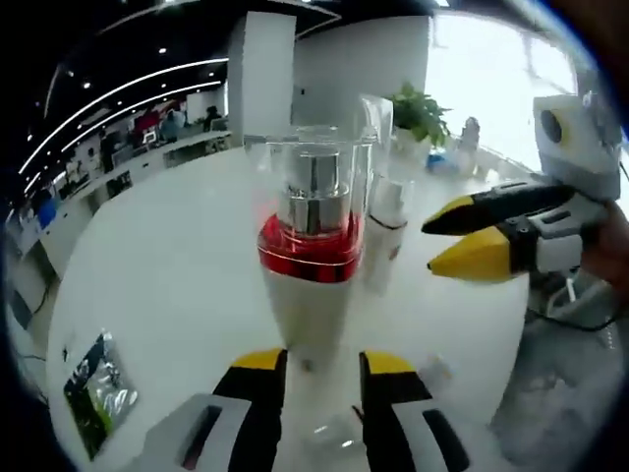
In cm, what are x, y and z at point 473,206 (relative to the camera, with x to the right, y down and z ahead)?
(10.8, -3.5, 12.0)

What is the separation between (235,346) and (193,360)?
4.7 cm

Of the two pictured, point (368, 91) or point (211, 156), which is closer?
point (211, 156)

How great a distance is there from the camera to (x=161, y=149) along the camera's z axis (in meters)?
1.652

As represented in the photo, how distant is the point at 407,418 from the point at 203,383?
0.553 feet

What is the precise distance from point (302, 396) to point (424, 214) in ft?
1.204

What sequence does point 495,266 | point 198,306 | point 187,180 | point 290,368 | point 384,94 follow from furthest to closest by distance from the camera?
point 384,94 → point 187,180 → point 198,306 → point 290,368 → point 495,266

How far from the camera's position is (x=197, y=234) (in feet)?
0.983

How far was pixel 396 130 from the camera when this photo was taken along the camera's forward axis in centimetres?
75.7

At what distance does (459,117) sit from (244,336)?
2.368m

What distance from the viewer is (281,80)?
1.848m

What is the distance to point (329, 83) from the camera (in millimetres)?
2122

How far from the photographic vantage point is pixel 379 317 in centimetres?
19.7

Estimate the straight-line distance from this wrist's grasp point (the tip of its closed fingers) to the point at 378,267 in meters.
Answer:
0.102

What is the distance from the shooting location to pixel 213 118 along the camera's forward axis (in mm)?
2808

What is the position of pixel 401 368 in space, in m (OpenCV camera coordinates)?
(0.036, 0.052, 0.082)

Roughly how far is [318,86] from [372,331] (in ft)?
10.637

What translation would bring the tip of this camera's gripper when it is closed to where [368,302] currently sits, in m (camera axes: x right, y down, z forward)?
(0.048, -0.002, 0.087)

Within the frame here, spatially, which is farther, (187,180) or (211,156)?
(211,156)

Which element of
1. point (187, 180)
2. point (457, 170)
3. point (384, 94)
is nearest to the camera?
point (187, 180)

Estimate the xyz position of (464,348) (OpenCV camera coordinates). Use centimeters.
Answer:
(14.2, 9.5, 16.1)

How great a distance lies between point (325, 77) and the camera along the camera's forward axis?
209.8 cm

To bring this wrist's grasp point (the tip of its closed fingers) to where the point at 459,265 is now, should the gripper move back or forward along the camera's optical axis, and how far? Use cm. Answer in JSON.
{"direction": "back", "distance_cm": 3.1}

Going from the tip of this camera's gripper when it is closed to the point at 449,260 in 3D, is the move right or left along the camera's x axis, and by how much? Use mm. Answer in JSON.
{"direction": "right", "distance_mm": 69}

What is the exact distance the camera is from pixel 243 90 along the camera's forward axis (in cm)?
169.3

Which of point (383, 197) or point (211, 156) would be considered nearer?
point (383, 197)

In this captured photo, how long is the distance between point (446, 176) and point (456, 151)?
12.4cm
